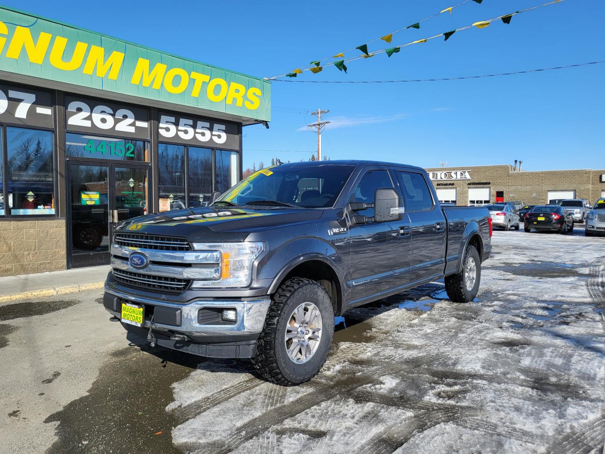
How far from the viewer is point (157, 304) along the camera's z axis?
11.8ft

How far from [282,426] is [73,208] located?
29.5ft

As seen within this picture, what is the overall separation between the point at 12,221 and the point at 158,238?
7.41m

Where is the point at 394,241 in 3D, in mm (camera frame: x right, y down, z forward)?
(1009, 155, 5074)

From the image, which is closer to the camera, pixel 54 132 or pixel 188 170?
pixel 54 132

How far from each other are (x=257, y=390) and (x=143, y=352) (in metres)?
1.58

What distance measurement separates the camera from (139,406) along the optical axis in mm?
3512

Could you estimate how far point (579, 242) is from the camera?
59.6 feet

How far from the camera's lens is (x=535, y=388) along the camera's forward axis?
3.79 m

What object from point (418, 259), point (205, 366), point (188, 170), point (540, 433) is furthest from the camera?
point (188, 170)

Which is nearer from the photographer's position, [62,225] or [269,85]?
[62,225]

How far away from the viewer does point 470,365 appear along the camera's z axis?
433 cm

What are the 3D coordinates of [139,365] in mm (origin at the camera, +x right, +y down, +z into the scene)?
(-1549, 1313, 4379)

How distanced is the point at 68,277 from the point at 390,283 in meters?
6.96

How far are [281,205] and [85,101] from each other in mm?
8115

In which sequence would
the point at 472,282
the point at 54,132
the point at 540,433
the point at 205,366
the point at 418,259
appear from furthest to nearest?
the point at 54,132, the point at 472,282, the point at 418,259, the point at 205,366, the point at 540,433

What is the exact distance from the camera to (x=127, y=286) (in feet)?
13.1

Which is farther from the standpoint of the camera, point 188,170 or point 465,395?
point 188,170

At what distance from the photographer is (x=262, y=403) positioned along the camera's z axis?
11.6 feet

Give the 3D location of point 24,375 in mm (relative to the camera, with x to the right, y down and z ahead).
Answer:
(-2531, 1349, 4203)

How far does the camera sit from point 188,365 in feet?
14.5

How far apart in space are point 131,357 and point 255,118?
985cm

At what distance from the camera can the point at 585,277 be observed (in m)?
9.47
